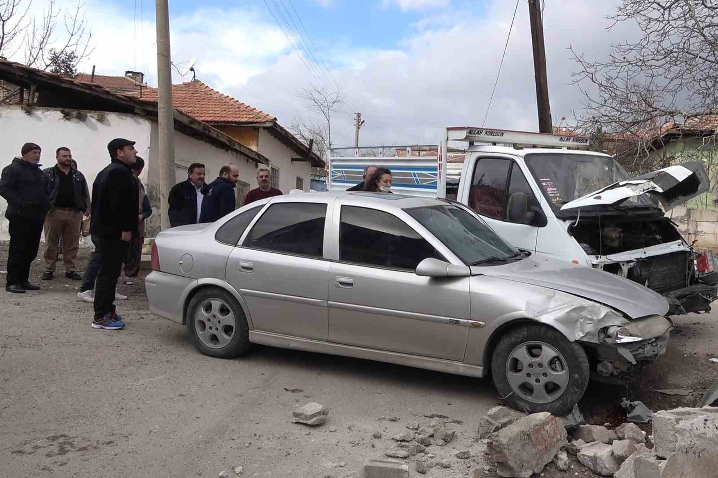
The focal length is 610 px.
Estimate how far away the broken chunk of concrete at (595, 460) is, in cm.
347.1
